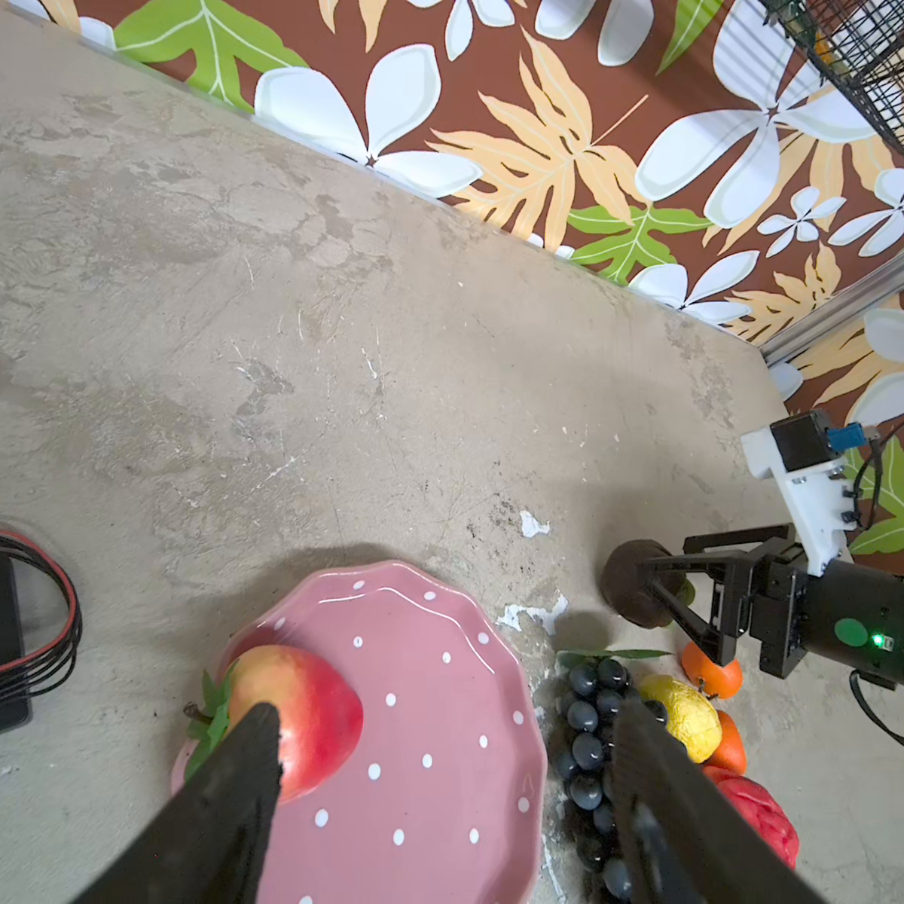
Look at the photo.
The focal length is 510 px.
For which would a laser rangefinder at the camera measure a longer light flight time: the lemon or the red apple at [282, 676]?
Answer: the lemon
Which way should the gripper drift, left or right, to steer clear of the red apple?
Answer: right
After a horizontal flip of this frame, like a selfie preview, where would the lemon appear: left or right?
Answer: left
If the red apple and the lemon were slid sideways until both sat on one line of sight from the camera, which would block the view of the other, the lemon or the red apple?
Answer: the red apple
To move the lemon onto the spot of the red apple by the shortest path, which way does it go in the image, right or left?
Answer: left
